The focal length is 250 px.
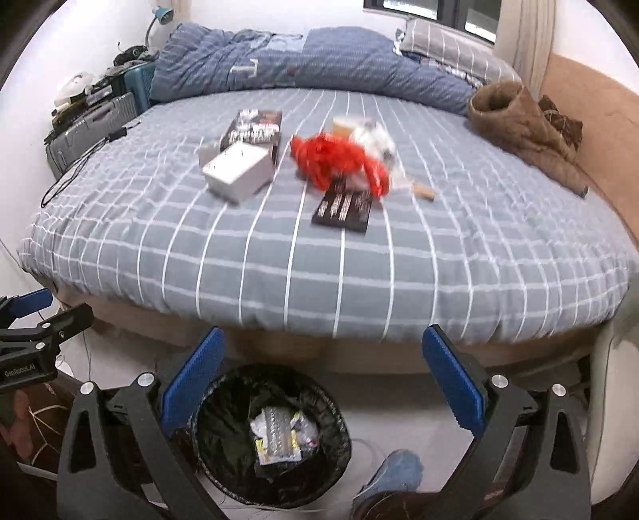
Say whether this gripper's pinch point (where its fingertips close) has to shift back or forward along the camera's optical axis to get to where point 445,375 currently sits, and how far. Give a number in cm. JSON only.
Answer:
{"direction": "back", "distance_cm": 4.9}

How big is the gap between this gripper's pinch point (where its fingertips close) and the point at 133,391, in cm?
9.9

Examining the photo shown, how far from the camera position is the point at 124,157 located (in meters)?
0.401

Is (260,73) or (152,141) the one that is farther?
(260,73)

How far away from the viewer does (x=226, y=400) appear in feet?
1.324

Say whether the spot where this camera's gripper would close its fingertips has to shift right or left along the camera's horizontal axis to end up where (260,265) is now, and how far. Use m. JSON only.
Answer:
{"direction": "left", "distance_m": 0.065}

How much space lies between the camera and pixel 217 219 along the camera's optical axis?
0.877ft

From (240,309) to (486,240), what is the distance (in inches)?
12.04

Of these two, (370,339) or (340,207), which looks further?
(340,207)

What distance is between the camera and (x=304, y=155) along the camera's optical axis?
0.296m

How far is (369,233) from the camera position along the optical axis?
254 mm

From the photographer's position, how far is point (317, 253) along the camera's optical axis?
0.240 meters

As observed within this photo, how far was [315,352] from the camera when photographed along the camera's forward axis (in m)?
0.336

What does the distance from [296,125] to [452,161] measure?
0.348 meters

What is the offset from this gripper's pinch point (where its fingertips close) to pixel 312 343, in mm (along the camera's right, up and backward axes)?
(-18, -69, -175)

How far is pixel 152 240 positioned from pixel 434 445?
0.781m

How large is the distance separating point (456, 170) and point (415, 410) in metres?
0.610

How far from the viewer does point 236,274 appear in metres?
0.235

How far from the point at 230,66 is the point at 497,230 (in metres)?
1.101

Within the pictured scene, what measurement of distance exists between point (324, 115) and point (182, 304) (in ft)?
1.842

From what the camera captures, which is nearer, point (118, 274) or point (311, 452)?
point (118, 274)

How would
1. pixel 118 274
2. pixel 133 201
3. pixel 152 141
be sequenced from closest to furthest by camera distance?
1. pixel 118 274
2. pixel 133 201
3. pixel 152 141

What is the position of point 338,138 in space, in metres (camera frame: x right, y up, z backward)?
(0.015, 0.147, -0.269)

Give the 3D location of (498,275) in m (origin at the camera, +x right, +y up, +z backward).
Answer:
(0.205, -0.018, -0.240)

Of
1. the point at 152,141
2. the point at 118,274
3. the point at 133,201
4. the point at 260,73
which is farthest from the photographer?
the point at 260,73

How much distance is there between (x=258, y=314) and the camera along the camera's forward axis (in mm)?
234

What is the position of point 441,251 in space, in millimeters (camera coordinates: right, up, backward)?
(127, 10, -250)
